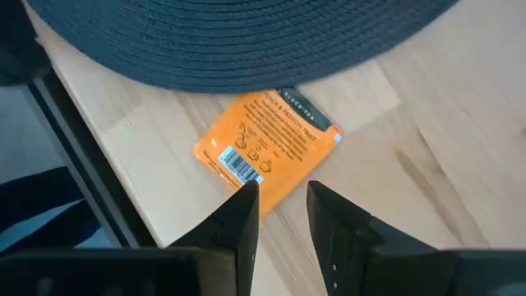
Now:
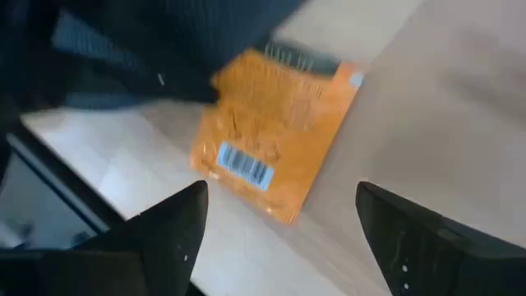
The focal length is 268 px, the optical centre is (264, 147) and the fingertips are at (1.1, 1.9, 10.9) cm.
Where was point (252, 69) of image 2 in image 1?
[270, 103]
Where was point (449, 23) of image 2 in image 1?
[408, 125]
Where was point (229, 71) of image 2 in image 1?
[253, 97]
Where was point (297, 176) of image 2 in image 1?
[278, 188]
